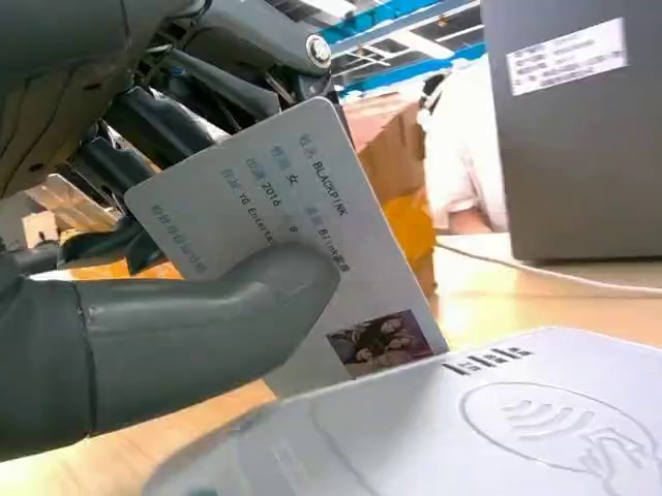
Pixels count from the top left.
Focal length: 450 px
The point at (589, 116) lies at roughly 0.333 m from the camera.
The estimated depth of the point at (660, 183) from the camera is 0.324 m.
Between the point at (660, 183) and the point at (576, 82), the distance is 0.093 m.
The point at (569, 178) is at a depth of 0.348 m.
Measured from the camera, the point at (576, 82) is 0.330 m away.
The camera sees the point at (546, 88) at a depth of 0.340 m.
